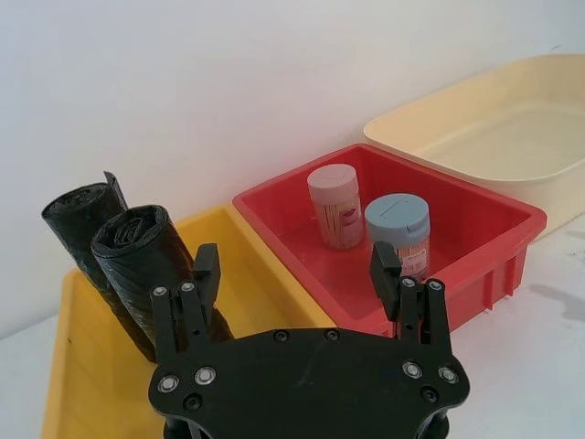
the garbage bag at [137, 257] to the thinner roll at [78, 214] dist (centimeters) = 9.6
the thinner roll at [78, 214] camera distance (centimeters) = 23.6
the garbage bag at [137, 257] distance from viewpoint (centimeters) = 17.2
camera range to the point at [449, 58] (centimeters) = 56.7
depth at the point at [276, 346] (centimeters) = 11.3
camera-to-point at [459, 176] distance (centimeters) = 33.0
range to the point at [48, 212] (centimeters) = 24.0
